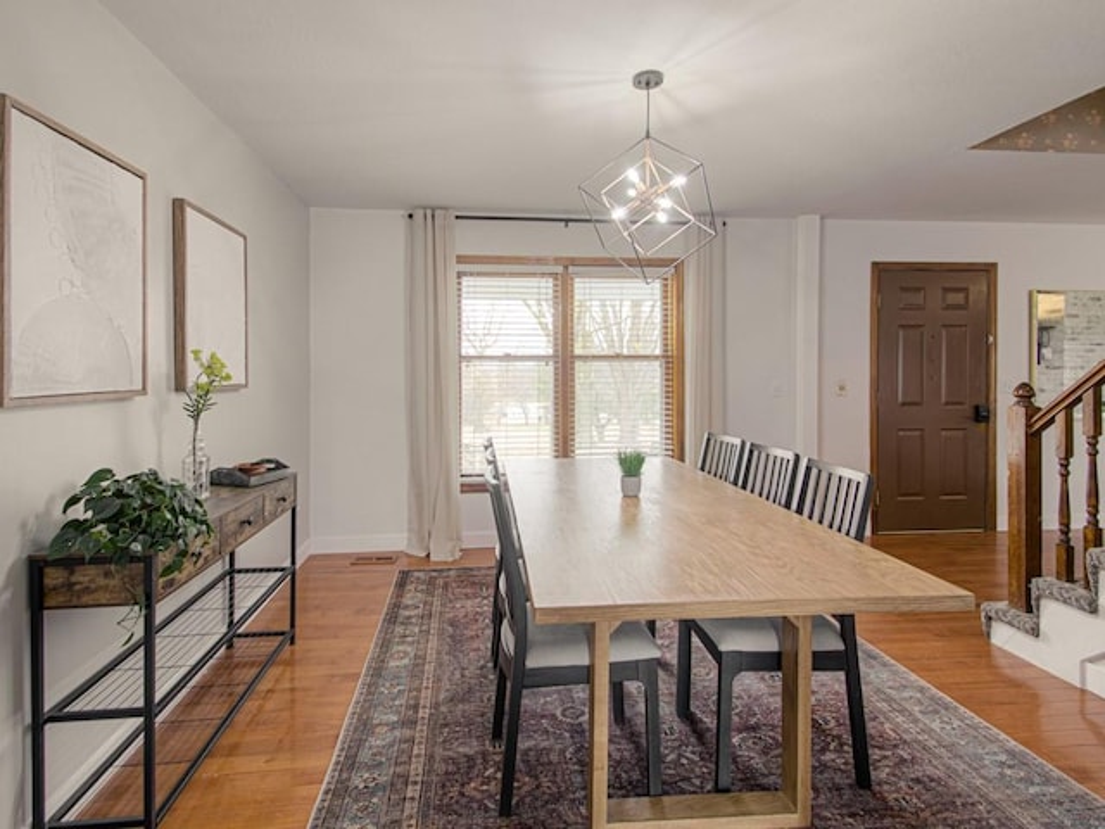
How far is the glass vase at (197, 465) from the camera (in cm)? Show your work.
Endpoints: (200, 431), (200, 498)
Actual span ≈ 23.8 cm
Span in pixels = 498 - 431 = 67 px
Focal length ≈ 690 px
Distance = focal length × actual span / span in pixels = 690 × 23.8 / 67 = 245.1 cm
